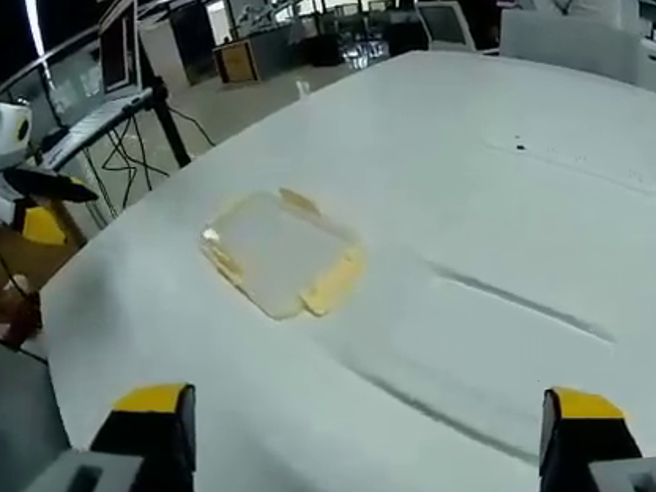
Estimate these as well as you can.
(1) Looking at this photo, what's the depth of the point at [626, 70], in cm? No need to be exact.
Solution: 53 centimetres
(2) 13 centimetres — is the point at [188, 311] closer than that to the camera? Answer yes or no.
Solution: no
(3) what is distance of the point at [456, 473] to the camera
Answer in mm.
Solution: 146 millimetres
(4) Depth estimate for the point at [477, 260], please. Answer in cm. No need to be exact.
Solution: 26 centimetres
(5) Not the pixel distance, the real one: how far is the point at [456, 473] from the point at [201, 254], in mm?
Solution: 320 millimetres
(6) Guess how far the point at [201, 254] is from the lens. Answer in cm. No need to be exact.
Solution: 35 centimetres
